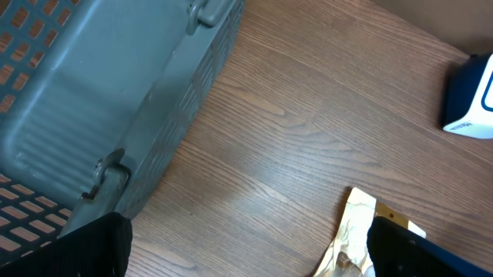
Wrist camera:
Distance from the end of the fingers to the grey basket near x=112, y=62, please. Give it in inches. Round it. 16 inches.
